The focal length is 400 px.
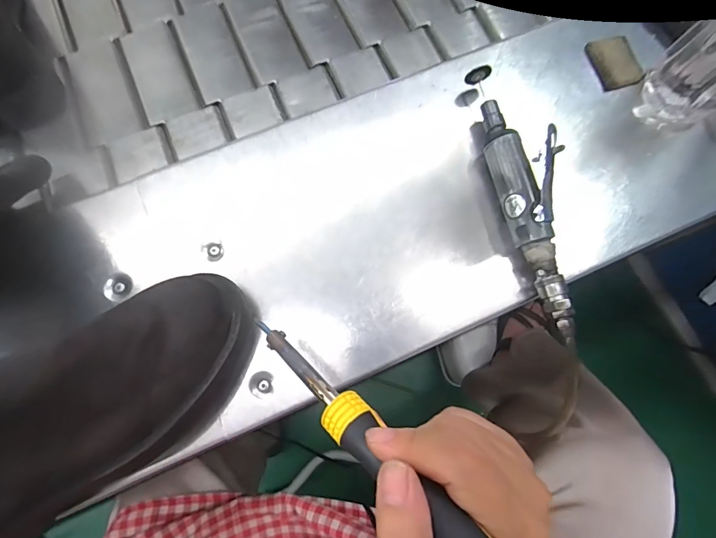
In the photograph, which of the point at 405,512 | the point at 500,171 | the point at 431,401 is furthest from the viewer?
the point at 431,401

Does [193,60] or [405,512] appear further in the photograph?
[193,60]

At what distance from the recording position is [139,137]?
42.4 cm

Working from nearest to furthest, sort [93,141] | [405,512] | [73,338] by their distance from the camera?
[405,512], [73,338], [93,141]

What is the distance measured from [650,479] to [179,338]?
1.347ft

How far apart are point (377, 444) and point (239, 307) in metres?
0.17

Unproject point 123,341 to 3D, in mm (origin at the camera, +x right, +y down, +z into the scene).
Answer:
(-161, 50, 273)

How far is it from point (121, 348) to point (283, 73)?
337 millimetres

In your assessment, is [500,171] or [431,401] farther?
[431,401]

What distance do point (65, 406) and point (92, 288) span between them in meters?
0.15

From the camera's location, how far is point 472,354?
85.2 centimetres

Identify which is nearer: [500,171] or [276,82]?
[500,171]

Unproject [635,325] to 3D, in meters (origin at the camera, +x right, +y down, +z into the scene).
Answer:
(0.854, 0.174, 1.225)

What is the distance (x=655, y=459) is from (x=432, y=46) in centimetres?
47.8

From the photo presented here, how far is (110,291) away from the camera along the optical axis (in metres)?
0.34

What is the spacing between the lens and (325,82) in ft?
1.47

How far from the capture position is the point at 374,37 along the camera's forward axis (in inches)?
18.27

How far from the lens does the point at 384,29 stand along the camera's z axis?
46.7 cm

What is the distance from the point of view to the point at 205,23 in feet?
1.53

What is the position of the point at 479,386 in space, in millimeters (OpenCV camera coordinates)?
(223, 214, 729)

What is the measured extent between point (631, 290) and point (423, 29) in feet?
3.67

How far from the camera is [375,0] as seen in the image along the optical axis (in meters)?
0.48

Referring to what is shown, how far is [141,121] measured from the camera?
428 millimetres
